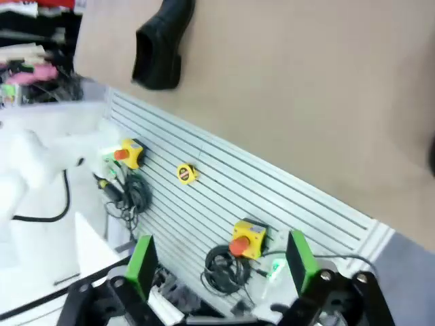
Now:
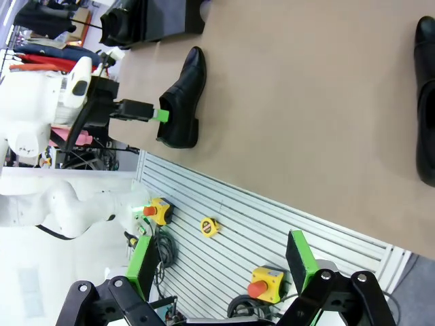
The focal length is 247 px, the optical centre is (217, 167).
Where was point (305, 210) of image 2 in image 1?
[301, 176]
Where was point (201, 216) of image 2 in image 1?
[178, 161]
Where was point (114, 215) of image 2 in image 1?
[82, 159]
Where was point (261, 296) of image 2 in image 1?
[243, 252]
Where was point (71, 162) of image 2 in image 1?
[34, 94]
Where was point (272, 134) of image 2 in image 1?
[271, 85]
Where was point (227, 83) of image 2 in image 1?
[219, 20]
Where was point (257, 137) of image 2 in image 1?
[252, 87]
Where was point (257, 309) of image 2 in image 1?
[236, 261]
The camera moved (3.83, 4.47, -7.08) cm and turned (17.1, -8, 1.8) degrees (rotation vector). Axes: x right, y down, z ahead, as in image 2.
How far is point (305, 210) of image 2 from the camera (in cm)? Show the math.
Match in image 1: (301, 176)
Lens distortion: too large to triangulate
Depth ≈ 42.8 cm
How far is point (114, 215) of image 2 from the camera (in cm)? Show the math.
Match in image 1: (82, 159)
Lens distortion: too large to triangulate
Depth ≈ 88.2 cm
